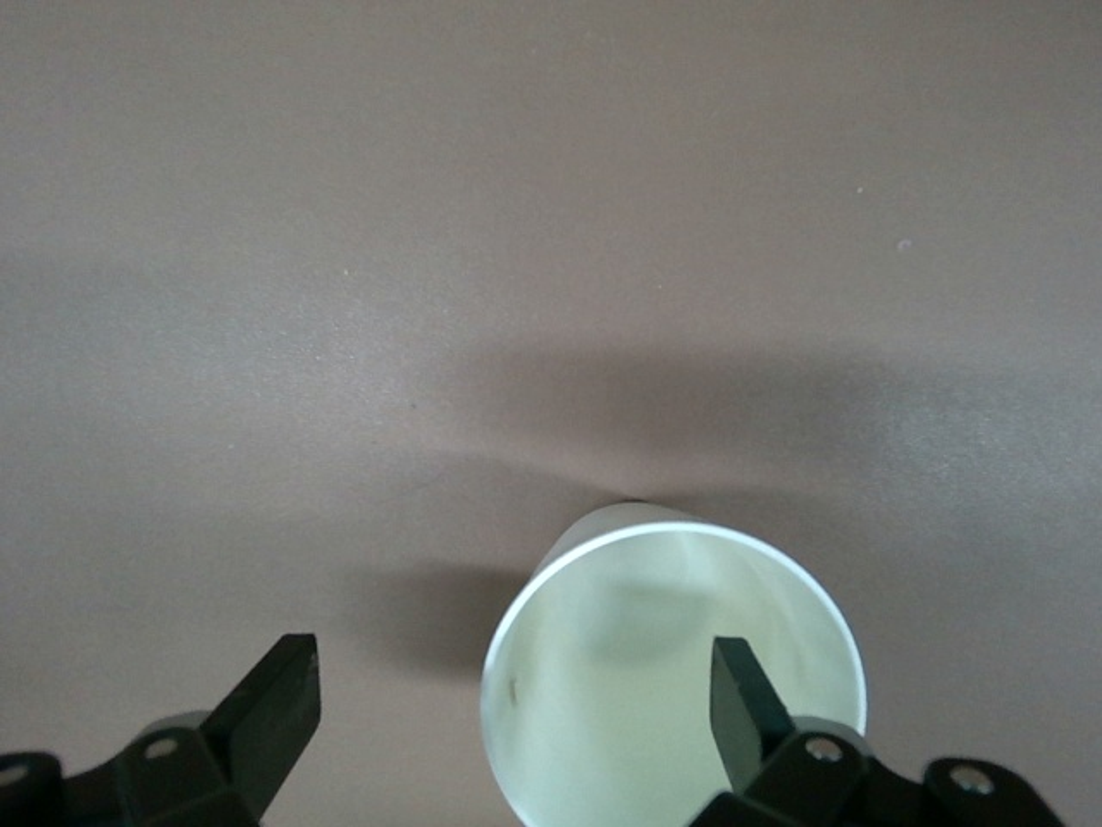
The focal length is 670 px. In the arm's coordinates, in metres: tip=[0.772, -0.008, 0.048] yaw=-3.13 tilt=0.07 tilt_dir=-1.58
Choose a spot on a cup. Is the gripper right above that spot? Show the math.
Cup: pixel (598, 659)
Spot straight below the gripper: (514, 673)
Gap right in the image ≈ 0.023 m
Gap up in the image ≈ -0.015 m (measured in the arm's xy plane; from this camera angle, the point appears above the landing spot)
Image right, in the arm's axes = (cos(yaw), sin(yaw)) = (cos(-3.13), sin(-3.13)) = (-1.000, -0.012)
Image up, in the arm's axes = (-sin(yaw), cos(yaw)) = (0.012, -1.000)
Move = gap right × image right + gap up × image up = 0.023 × (-1.000, -0.012) + (-0.015) × (0.012, -1.000) = (-0.023, 0.015) m
Goal = tip + move = (0.772, -0.008) + (-0.023, 0.015) = (0.749, 0.007) m
Length of the move = √((-0.023)² + 0.015²) = 0.027 m
Lined up (within 0.02 m)? 0.027 ≥ 0.02, so no
